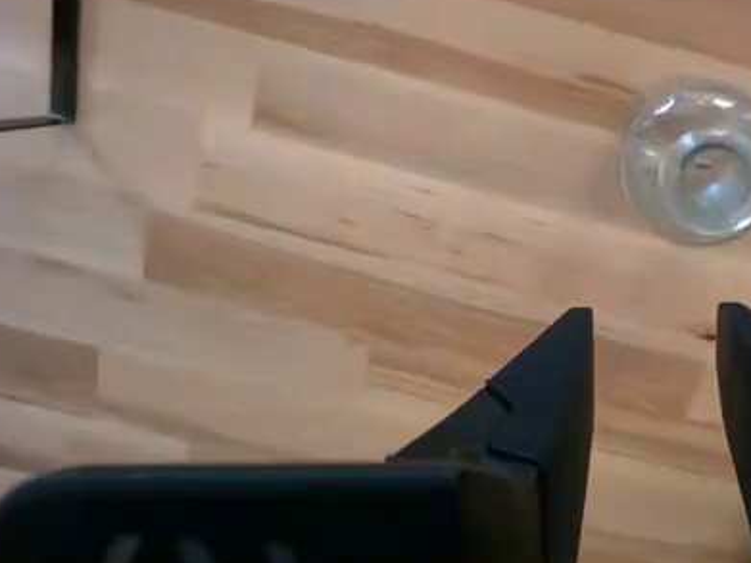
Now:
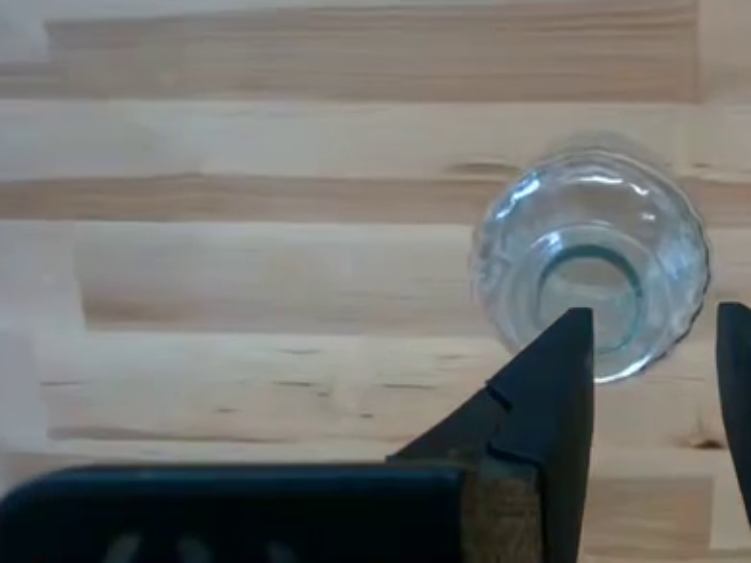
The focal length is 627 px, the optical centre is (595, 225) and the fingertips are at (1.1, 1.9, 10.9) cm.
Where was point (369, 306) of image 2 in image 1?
[486, 167]
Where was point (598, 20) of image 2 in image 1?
out of view
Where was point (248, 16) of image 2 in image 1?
out of view
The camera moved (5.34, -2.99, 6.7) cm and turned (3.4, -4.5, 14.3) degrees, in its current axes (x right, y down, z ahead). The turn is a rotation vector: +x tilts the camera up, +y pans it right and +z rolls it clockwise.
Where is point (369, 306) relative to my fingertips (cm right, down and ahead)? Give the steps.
In image 1: (486, 167)
Lens distortion: small
Without the rotation = (486, 167) rotated by (-3.4, 4.5, -14.3) degrees = (530, 227)
Shift in x = 530 − 369 = 161 px
Pixels from centre = 530 − 595 = -65 px
Depth = (focal length × move right − pixels from centre × move ahead) / shift = (627 × 5.34 − (-65) × 6.7) / 161 = (3348.18 − (-435.5)) / 161 = 3783.68 / 161 = 23.5 cm
Right of the camera = (x − centre x) × depth / focal length = (369 − 595) × 23.5 / 627 = -8.5 cm
Down from the camera = (y − centre y) × depth / focal length = (306 − 225) × 23.5 / 627 = 3.0 cm
From the fingertips = (right, down, depth) − fingertips = (-8.5, 3.0, 23.5) − (1.1, 1.9, 10.9) = (-9.6, 1.1, 12.6) cm
Is that point where the fingertips would close? no
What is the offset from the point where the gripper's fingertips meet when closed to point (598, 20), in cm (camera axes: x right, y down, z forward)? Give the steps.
In image 1: out of view, so can't triangulate
Depth ≈ 21.4 cm
Right of the camera = (x − centre x) × depth / focal length = (598 − 595) × 21.4 / 627 = 0.1 cm
Down from the camera = (y − centre y) × depth / focal length = (20 − 225) × 21.4 / 627 = -7.0 cm
From the fingertips = (right, down, depth) − fingertips = (0.1, -7.0, 21.4) − (1.1, 1.9, 10.9) = (-1.0, -8.9, 10.5) cm
Is that point where the fingertips would close? no
